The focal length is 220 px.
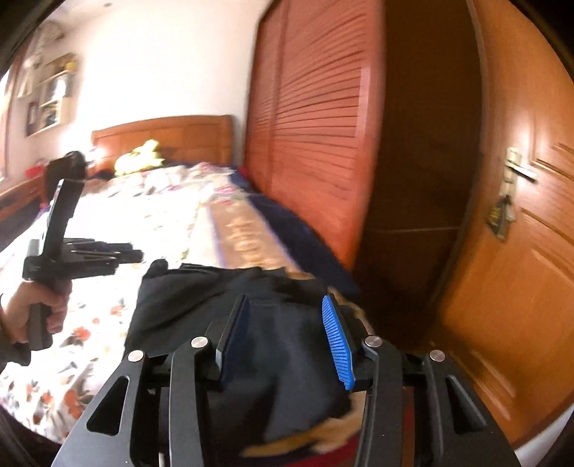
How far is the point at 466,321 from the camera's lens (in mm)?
612

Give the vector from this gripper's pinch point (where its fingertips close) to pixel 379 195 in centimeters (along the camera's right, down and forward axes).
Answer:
(18.8, -13.5, 28.6)

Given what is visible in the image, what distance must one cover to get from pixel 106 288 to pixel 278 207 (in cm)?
61.9

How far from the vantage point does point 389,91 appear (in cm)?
31.6

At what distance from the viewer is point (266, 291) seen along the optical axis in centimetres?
27.3

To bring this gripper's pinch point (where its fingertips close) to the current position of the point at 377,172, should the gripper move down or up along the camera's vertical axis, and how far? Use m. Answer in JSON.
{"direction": "up", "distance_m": 0.175}

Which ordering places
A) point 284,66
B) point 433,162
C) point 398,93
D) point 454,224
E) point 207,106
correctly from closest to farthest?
point 398,93, point 433,162, point 454,224, point 284,66, point 207,106

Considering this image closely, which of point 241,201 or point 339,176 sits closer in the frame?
point 339,176

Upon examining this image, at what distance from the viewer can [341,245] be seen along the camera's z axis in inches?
20.74

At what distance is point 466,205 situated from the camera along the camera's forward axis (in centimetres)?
57.7

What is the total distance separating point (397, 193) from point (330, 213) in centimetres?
18.9

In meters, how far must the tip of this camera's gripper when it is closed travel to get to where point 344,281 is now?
0.346

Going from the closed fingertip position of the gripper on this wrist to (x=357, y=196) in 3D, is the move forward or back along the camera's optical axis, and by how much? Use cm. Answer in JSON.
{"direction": "forward", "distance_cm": 30.8}

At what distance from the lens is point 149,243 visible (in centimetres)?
58.7

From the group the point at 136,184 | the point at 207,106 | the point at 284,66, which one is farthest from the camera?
the point at 207,106

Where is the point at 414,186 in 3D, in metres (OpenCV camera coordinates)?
(0.299, -0.136, 0.442)

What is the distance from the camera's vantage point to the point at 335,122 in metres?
0.495

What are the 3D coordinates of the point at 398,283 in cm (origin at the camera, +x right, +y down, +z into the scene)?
(33.4, 11.7, 59.6)

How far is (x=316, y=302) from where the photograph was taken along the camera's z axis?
0.289 metres

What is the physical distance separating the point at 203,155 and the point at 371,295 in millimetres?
1853

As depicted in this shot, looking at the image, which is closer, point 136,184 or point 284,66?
point 284,66

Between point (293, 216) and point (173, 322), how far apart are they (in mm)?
535

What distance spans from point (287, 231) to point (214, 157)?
1590 millimetres

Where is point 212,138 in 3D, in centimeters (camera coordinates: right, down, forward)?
(-69.2, -98.3, 179.0)

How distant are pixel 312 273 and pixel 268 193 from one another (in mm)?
741

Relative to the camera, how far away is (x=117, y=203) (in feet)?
3.098

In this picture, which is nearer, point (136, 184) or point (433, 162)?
point (433, 162)
